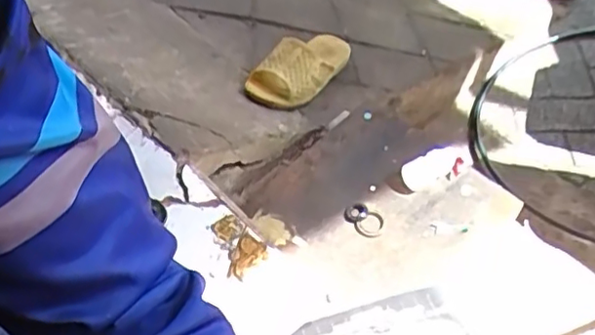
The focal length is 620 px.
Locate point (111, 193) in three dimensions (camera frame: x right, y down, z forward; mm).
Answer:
(-82, 12, 269)

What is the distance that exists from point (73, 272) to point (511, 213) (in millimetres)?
748

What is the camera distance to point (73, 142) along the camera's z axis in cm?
24.0

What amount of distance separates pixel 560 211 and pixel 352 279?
0.555 meters

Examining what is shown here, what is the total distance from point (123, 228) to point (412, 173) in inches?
26.20

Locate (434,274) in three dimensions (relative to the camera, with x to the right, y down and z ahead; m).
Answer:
(0.177, 0.139, 0.799)

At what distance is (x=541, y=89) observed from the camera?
55.99 inches

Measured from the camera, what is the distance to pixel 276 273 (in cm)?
71.1

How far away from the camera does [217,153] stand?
2.793 ft

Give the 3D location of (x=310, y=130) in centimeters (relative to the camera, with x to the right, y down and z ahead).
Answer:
(2.2, -6.2, 103.1)

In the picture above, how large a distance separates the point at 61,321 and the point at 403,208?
0.657m

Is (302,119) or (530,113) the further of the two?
(530,113)

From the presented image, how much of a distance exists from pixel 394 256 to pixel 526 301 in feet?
0.596

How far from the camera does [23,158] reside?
0.222 meters

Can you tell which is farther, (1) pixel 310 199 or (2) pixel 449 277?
(1) pixel 310 199

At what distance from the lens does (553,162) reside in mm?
1265

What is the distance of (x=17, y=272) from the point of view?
9.19 inches

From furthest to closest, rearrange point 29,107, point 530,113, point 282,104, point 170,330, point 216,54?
point 530,113
point 216,54
point 282,104
point 170,330
point 29,107

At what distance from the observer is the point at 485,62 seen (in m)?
1.358

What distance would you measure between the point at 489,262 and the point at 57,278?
0.695 metres

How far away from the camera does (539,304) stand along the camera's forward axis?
81.0cm

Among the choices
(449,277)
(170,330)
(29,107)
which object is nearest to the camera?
(29,107)

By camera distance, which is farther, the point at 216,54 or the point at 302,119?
the point at 216,54
